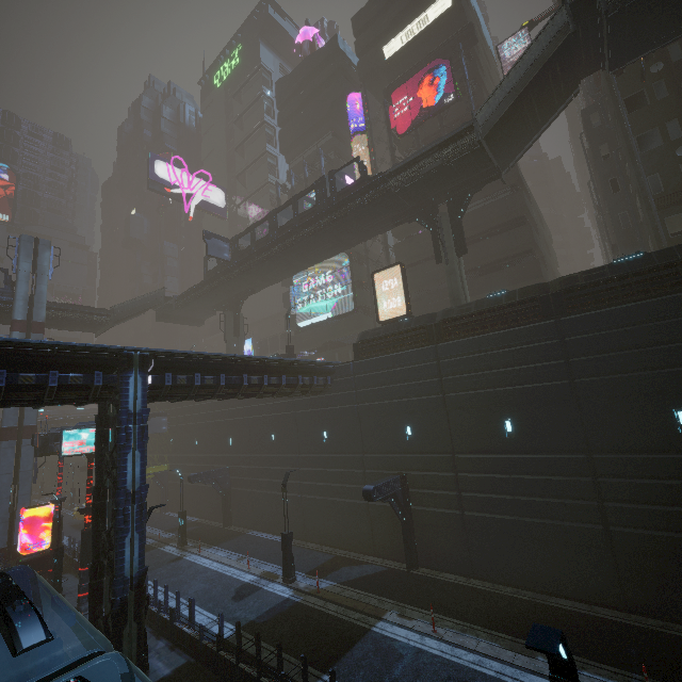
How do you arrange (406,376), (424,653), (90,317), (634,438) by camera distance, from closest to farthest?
(424,653) → (634,438) → (406,376) → (90,317)

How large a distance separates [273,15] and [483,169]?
219 ft

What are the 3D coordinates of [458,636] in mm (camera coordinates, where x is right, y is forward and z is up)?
(4459, 12914, -11199)

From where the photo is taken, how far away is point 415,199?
24.7 m

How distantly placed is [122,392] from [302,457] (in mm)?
14410

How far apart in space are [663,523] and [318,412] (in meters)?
18.1

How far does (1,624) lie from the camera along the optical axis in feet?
24.4

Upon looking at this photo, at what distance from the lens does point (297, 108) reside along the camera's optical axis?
46.6m

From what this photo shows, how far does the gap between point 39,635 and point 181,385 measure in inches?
388

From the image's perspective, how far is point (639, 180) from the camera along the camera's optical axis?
22.0 metres

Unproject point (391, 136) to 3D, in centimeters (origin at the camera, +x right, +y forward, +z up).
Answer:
(511, 3441, 2059)

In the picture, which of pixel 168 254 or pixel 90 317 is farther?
pixel 168 254

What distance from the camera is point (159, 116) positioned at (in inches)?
3105

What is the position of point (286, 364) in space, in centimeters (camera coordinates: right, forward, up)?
(-362, 2247, -158)

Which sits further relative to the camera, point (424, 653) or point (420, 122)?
point (420, 122)

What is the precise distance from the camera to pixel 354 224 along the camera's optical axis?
2717 cm

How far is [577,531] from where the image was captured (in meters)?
14.5

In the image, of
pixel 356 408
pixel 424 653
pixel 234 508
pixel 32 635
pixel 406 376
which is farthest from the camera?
pixel 234 508

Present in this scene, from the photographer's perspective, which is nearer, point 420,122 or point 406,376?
point 406,376

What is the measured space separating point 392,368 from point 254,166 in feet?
180

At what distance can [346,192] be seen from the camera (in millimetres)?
25641

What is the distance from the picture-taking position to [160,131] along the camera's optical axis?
78000mm

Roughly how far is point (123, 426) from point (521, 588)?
1883cm
